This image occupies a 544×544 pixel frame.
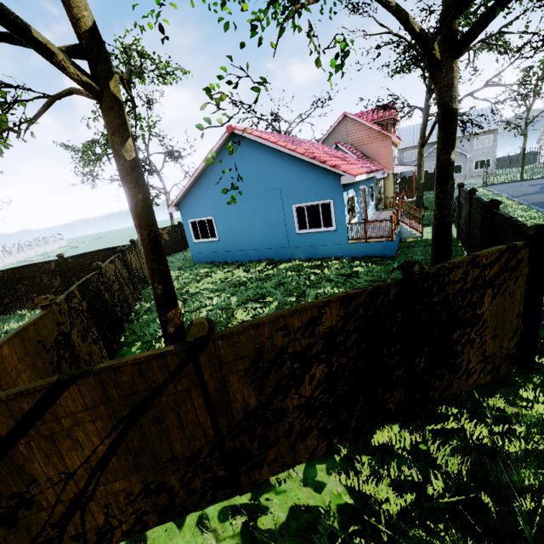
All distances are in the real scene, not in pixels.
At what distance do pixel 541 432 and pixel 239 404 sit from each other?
164 inches

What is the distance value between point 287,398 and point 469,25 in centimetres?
1222

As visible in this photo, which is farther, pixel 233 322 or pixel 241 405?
pixel 233 322

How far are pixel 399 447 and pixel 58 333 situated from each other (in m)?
6.42

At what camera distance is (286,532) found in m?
3.31

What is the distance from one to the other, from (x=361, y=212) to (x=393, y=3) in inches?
413

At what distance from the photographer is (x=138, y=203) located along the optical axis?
17.8 ft

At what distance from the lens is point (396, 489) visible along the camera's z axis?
11.9 ft

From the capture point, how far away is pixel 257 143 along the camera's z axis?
42.9ft

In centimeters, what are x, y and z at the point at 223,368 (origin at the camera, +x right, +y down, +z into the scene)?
(-57, 114, 321)

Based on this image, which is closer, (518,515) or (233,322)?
(518,515)

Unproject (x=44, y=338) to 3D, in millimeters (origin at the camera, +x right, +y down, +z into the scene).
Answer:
(-4141, 1215, 4953)

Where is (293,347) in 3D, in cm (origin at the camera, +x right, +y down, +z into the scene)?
(27, 95, 342)

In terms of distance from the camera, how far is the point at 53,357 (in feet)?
16.6

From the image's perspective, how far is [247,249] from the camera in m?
15.4

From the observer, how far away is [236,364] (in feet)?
10.6

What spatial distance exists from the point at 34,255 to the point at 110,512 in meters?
59.6

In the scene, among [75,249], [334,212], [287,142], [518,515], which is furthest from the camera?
[75,249]

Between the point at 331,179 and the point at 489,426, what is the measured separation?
10.3 metres

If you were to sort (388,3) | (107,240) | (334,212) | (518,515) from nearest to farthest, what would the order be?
(518,515) → (388,3) → (334,212) → (107,240)

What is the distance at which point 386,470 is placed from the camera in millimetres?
3654

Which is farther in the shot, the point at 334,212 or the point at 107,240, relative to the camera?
the point at 107,240

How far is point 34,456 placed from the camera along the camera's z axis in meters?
2.83
